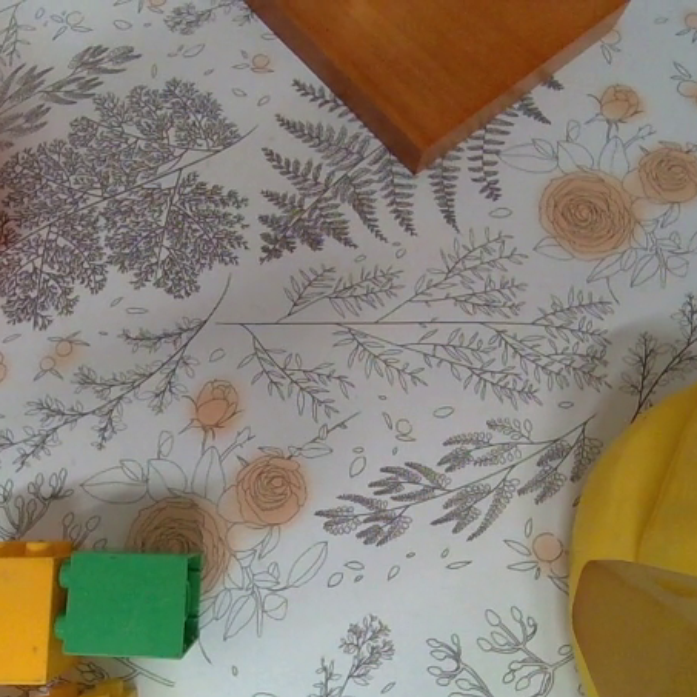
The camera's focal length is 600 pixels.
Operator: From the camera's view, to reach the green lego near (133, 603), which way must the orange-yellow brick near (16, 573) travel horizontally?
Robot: Right
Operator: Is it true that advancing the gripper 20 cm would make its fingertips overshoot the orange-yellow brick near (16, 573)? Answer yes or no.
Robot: Yes
